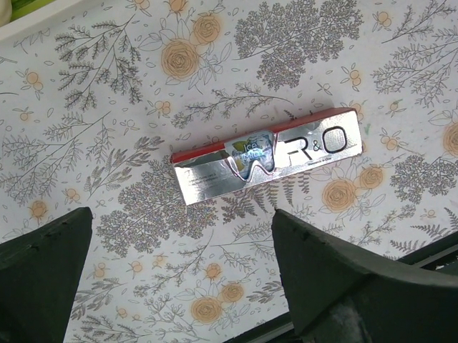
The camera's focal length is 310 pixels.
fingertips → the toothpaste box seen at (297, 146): 195 millimetres
